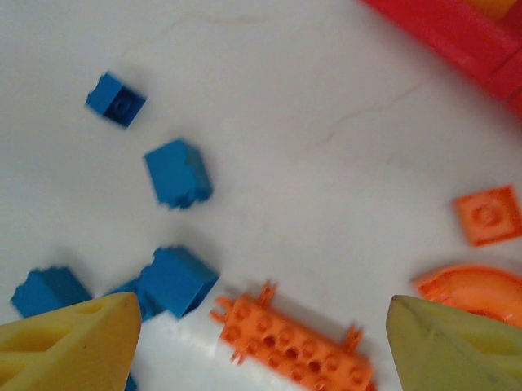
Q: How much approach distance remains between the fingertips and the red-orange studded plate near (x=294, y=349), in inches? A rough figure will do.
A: 3 in
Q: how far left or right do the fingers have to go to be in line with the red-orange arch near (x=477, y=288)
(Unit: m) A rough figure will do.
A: right: 0.13 m
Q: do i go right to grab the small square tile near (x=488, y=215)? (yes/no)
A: yes
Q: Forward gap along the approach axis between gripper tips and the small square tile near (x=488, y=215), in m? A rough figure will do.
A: 0.10 m
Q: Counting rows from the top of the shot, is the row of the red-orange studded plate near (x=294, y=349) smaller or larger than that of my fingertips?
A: larger
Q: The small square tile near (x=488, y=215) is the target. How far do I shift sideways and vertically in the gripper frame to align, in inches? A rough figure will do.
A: right: 5 in, then down: 1 in
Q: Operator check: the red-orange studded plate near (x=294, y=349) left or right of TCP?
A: right
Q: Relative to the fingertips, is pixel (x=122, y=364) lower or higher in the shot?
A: lower
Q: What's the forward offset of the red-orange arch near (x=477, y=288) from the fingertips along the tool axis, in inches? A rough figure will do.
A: 3 in
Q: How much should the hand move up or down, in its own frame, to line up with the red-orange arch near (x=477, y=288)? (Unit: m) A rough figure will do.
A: down: 0.06 m
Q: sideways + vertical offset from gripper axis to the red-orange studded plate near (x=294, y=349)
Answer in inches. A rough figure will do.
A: right: 1 in, then down: 4 in
